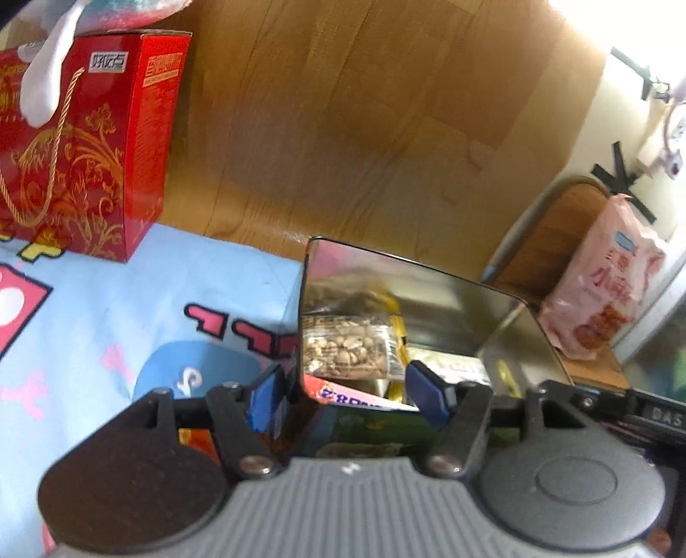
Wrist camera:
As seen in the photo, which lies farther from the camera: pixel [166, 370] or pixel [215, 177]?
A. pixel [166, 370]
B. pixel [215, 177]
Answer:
B. pixel [215, 177]
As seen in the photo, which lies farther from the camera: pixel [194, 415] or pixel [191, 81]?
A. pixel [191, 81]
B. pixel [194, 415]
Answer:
A. pixel [191, 81]
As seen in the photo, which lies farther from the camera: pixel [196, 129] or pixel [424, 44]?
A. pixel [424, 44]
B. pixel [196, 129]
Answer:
B. pixel [196, 129]
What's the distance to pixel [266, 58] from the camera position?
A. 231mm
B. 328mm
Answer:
A. 231mm
